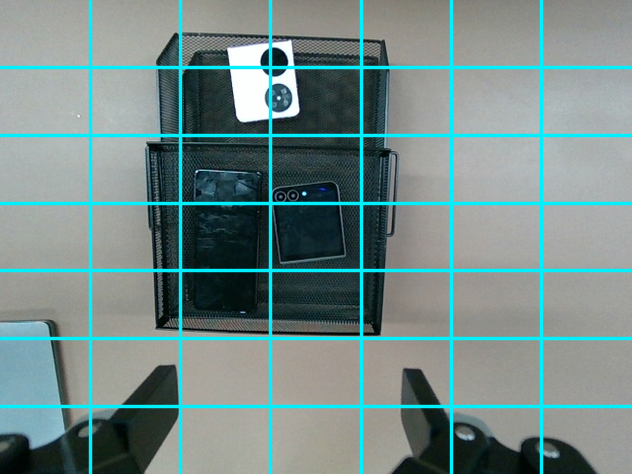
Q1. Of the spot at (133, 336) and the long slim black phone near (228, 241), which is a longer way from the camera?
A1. The spot at (133, 336).

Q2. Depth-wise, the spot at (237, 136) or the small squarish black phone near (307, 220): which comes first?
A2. The small squarish black phone near (307, 220).

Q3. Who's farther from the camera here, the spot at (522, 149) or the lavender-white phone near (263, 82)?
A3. The spot at (522, 149).

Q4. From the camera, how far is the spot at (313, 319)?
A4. About 17.3 in.

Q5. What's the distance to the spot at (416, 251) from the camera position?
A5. About 21.8 in.

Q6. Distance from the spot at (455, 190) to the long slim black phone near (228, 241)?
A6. About 12.9 in.

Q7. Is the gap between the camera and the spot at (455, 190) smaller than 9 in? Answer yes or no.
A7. No.

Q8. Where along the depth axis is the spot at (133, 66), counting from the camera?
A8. About 20.3 in.

